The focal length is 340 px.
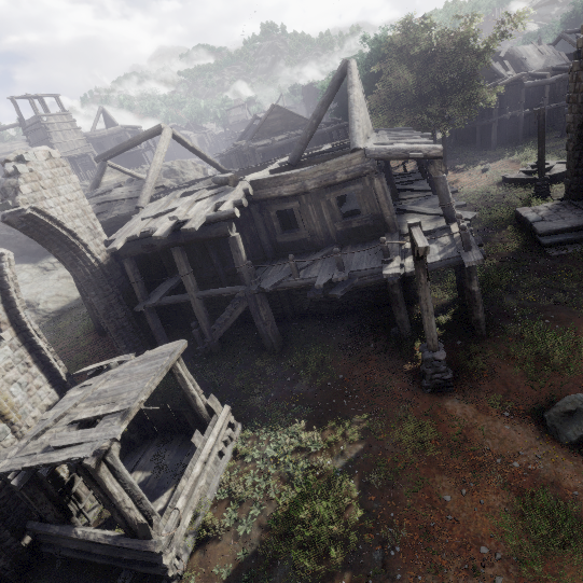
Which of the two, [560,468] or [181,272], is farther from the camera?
[181,272]

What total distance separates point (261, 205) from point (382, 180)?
15.0ft

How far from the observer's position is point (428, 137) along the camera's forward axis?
14.3 meters

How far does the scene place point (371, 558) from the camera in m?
6.49

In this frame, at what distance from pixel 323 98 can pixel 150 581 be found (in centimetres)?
1572

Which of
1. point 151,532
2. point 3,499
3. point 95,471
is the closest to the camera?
point 95,471

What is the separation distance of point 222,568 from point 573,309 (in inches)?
469

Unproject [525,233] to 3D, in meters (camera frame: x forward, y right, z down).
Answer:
(15.61, 11.13, -2.78)

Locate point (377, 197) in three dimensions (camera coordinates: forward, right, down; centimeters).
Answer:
(1165, 302, -326)

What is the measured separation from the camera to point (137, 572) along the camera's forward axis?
298 inches

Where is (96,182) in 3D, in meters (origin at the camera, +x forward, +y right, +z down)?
(18.31, -10.02, -5.68)

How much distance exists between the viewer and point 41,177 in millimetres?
11796

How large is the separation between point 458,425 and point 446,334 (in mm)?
3495

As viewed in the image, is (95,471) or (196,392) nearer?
(95,471)

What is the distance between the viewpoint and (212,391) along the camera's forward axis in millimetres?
11894

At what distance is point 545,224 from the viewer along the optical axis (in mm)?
14395

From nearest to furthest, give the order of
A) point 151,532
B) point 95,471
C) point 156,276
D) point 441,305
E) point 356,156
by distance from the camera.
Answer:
point 95,471 → point 151,532 → point 356,156 → point 441,305 → point 156,276

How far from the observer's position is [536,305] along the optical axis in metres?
11.1

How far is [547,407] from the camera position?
8.09 metres

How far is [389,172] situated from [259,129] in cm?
2774

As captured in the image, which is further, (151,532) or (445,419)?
(445,419)

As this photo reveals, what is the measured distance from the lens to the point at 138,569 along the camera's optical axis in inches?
284

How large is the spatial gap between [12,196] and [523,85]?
37.0 m
